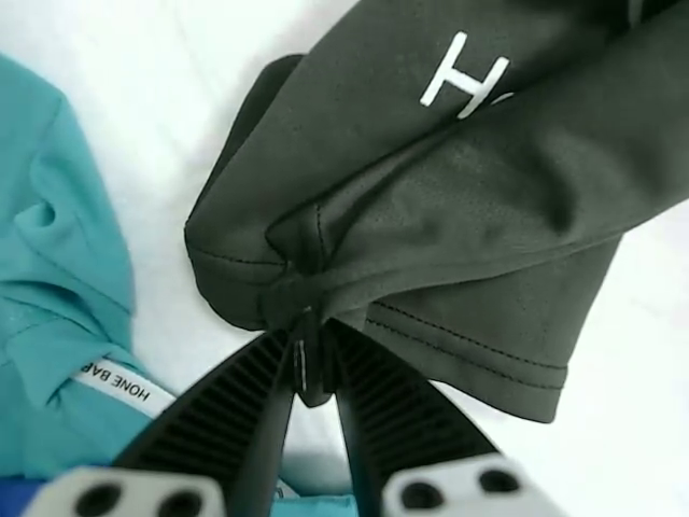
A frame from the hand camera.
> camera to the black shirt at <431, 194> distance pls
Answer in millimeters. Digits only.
130
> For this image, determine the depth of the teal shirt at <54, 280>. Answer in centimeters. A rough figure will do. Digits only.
14
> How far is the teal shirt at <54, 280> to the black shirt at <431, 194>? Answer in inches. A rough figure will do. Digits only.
4
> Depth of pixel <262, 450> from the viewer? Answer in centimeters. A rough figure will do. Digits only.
9
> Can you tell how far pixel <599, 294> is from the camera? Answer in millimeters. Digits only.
150
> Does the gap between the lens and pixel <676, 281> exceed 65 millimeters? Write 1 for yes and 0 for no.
1
